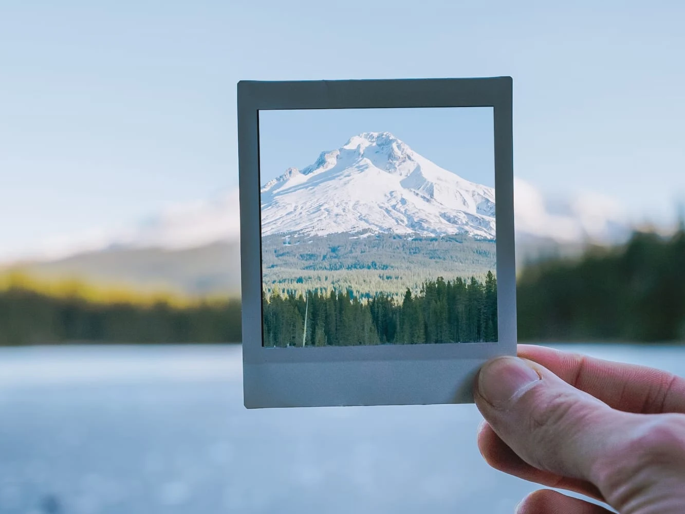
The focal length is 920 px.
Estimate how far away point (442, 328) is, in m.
0.24
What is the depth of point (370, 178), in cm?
24.9
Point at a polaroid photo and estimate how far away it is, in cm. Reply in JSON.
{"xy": [373, 239], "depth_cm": 24.7}
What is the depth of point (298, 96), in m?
0.25
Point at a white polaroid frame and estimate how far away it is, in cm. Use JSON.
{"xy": [369, 360], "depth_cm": 24.3}
